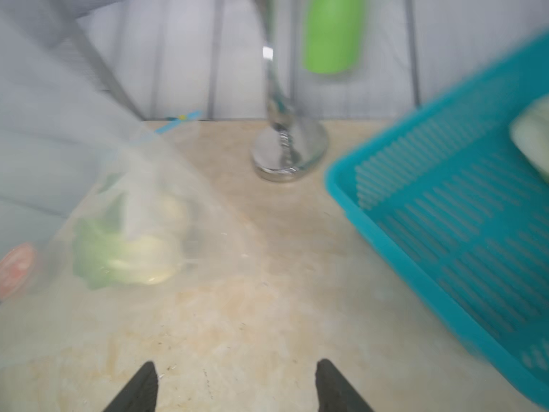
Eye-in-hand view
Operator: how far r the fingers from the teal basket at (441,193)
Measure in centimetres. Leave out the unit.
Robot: 37.1
